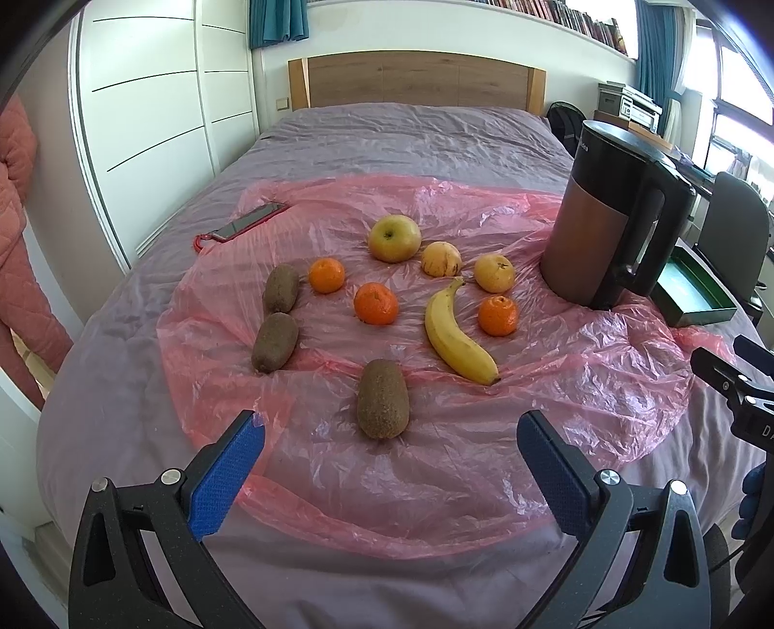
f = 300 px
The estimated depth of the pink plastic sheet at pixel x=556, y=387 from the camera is 24 centimeters.
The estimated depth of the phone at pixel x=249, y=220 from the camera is 52 centimeters.
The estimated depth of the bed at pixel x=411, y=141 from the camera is 92 centimeters.
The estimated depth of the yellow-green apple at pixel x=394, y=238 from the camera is 37 centimeters.
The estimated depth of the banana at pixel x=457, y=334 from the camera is 27 centimeters.
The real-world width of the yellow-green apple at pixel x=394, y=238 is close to 7 centimeters.
